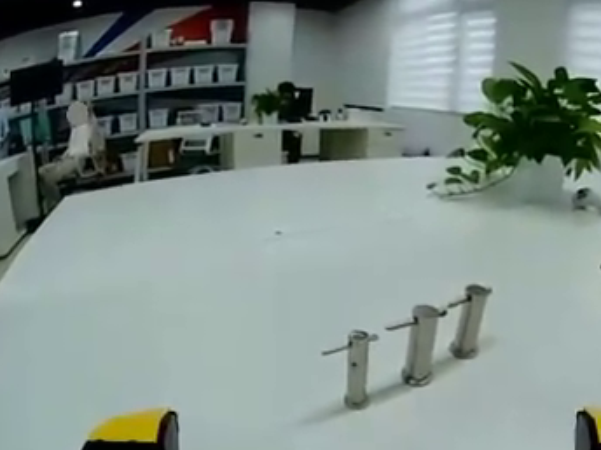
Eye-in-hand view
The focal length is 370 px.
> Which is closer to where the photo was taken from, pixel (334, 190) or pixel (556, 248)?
pixel (556, 248)
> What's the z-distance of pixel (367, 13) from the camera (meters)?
around 4.54 m
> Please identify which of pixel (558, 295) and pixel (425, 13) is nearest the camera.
pixel (558, 295)
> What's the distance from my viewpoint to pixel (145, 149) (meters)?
around 3.74 m
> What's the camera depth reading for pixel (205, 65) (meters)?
around 4.84 m
